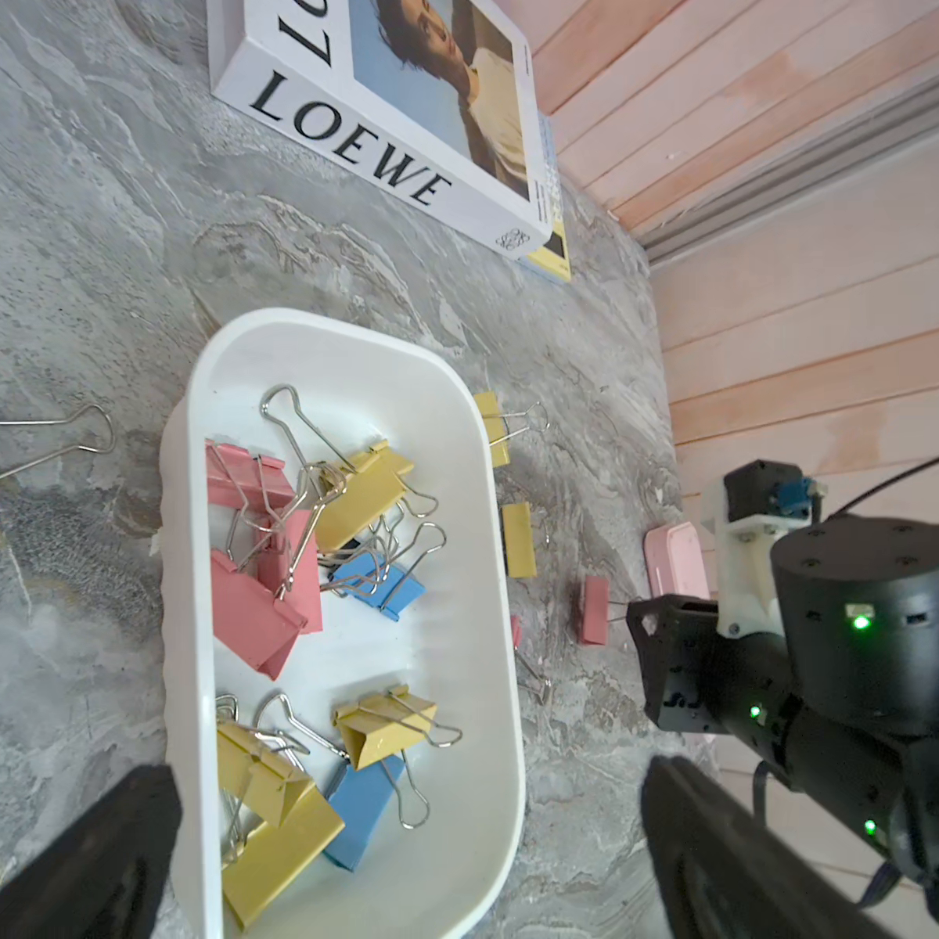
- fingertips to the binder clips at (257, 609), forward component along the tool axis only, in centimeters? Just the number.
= 10.0
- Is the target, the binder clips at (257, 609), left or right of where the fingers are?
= left
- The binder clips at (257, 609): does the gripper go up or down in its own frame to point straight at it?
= down
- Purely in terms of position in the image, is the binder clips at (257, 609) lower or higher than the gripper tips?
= higher
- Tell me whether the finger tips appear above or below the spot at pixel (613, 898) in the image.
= above
